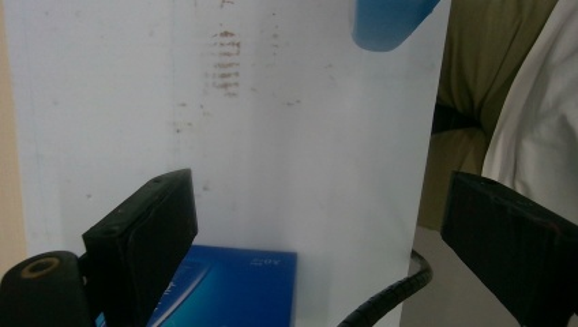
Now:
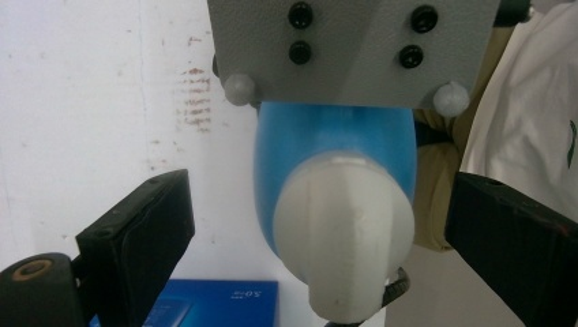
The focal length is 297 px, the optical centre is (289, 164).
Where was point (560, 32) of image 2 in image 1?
out of view
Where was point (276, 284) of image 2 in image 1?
[294, 254]
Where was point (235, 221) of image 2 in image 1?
[257, 188]
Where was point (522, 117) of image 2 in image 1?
[561, 96]
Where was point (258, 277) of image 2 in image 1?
[277, 247]
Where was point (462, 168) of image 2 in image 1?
[490, 151]
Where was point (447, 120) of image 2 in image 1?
[476, 102]
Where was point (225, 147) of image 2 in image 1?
[251, 113]
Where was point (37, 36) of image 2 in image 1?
out of view
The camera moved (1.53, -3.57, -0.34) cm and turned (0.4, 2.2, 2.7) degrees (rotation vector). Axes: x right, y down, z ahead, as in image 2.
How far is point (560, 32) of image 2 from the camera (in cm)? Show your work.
In image 1: out of view, so can't triangulate
Depth by eye ≈ 36.7 cm
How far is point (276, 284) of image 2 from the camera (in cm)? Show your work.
In image 1: (294, 254)
Lens distortion: small
Corrected for the turn = (294, 254) rotated by (-0.4, -2.2, -2.7) degrees = (287, 256)
Disparity in y = 256 - 284 = -28 px
Pixels from centre = 256 - 164 = 92 px
Depth = (focal length * move down - pixels from centre * move ahead) / disparity = (297 * (-3.57) - 92 * (-0.34)) / (-28) = (-1060.29 - (-31.28)) / (-28) = -1029.01 / (-28) = 36.8 cm
